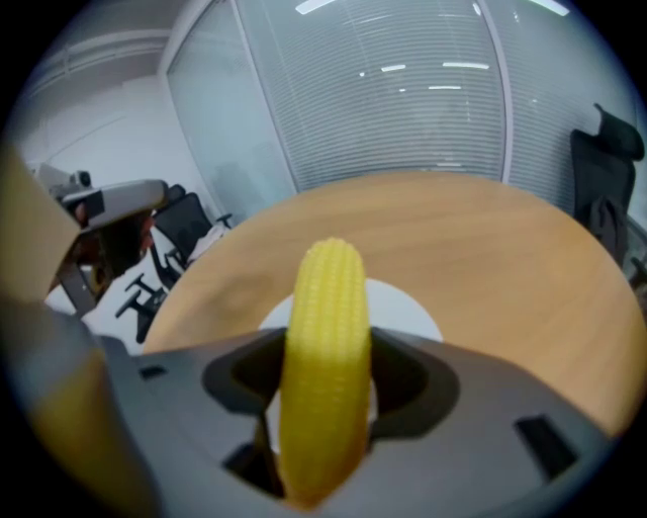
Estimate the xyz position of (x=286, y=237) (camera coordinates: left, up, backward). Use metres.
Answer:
(0.082, 0.040, -0.308)

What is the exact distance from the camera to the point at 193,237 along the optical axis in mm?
1193

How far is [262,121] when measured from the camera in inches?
26.01

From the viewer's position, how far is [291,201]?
551mm

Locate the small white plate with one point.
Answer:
(411,311)

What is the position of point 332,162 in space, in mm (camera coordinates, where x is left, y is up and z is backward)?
(-30, 477, -697)

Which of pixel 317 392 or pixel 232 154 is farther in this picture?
pixel 232 154

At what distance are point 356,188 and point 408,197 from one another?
0.667 ft

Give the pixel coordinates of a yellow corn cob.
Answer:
(324, 355)

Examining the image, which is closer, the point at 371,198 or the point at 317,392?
the point at 317,392

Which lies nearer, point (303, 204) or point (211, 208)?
point (303, 204)

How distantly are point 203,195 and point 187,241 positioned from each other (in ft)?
1.686

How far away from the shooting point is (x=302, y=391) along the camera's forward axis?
0.213 feet

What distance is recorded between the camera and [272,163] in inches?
32.83

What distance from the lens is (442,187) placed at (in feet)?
1.085

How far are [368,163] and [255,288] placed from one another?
2.317 ft

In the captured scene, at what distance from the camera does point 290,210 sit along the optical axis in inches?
18.00

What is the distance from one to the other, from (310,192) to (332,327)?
23.56 inches

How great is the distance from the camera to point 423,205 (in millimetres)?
271
